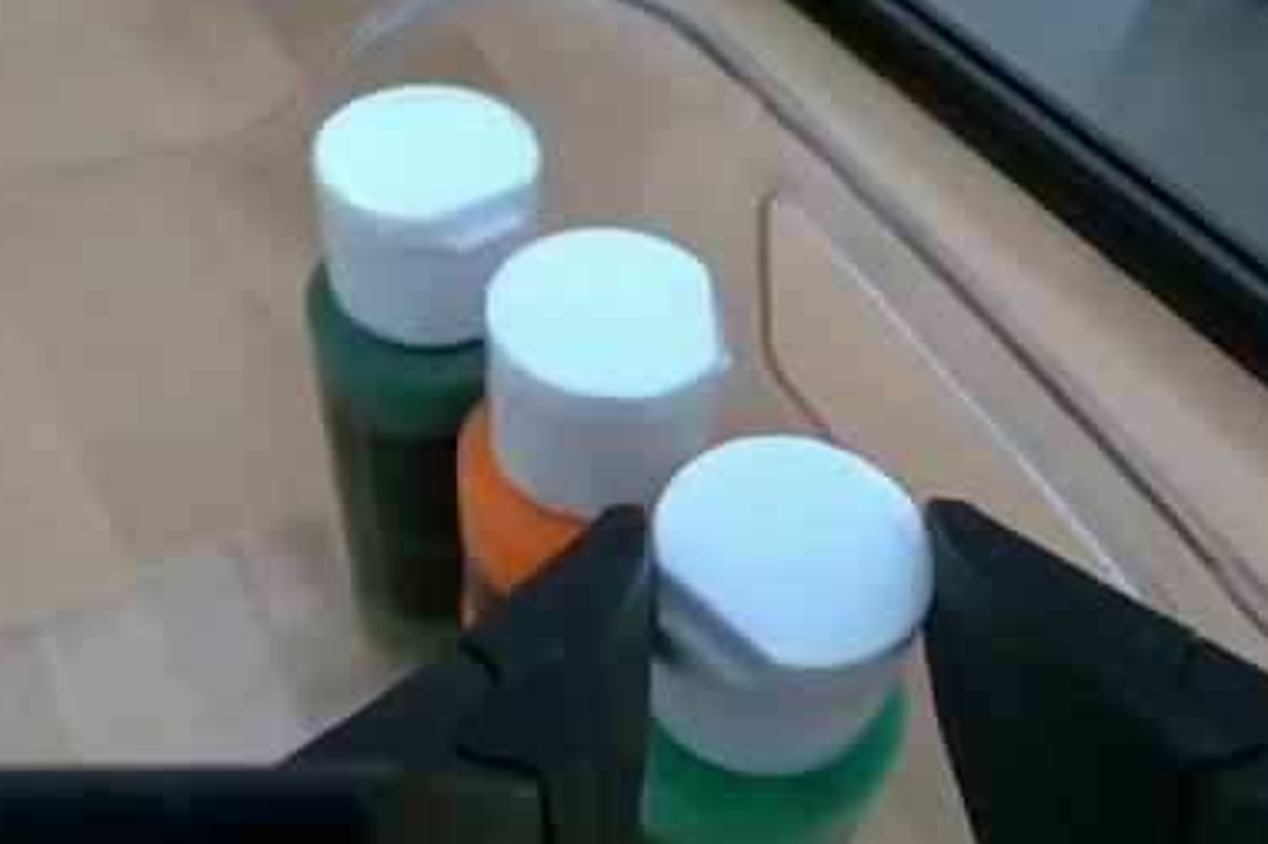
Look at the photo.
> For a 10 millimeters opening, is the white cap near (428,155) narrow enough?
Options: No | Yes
No
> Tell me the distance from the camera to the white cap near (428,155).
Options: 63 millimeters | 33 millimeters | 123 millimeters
123 millimeters
